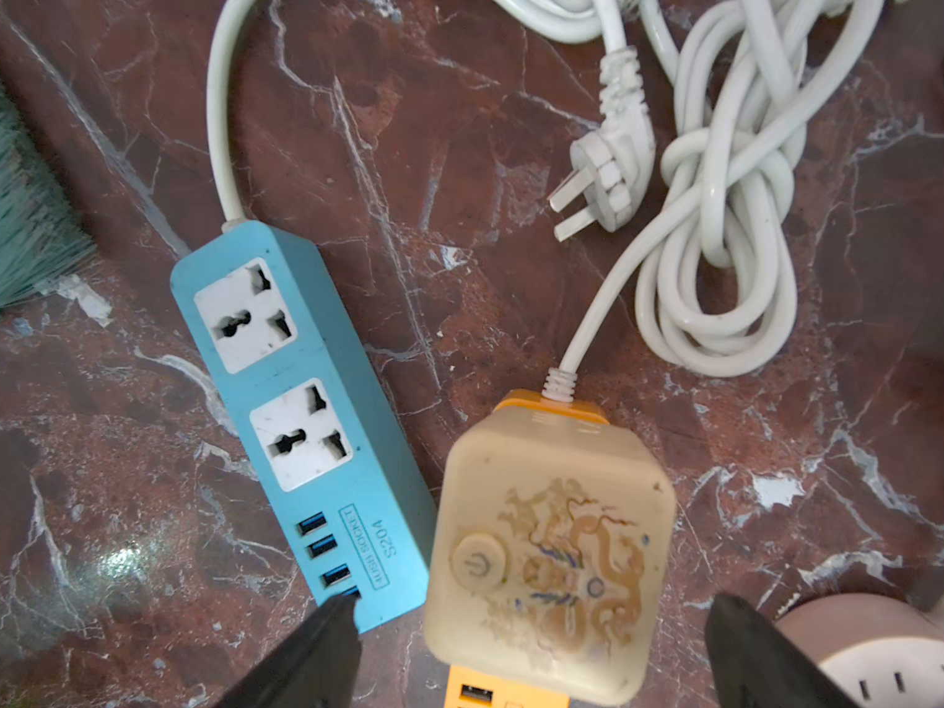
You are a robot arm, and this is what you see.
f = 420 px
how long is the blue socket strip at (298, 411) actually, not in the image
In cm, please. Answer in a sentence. Physically, the blue socket strip at (298, 411) is about 15.8 centimetres in length.
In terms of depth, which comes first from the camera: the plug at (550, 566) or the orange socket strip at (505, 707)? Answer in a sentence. Of the two, the plug at (550, 566) and the orange socket strip at (505, 707), the one nearest the camera is the plug.
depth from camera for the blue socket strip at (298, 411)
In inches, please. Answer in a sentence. Along the camera's viewing axis, the blue socket strip at (298, 411) is 6.6 inches out.
